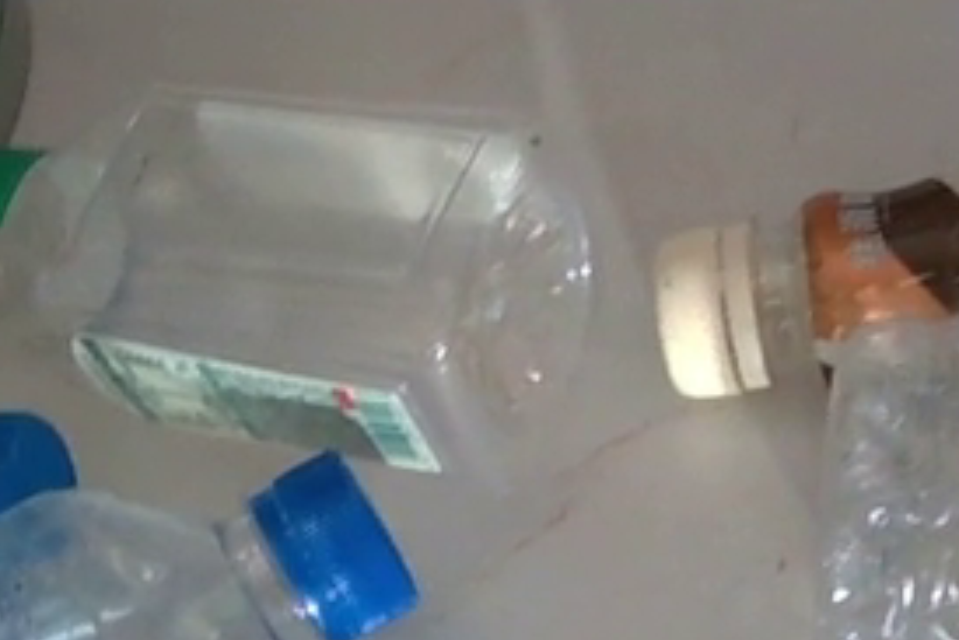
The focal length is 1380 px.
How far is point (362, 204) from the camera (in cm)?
23.7
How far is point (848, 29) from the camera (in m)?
0.311
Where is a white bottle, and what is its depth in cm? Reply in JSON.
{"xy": [260, 271], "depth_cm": 24.0}
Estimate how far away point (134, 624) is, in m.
0.224
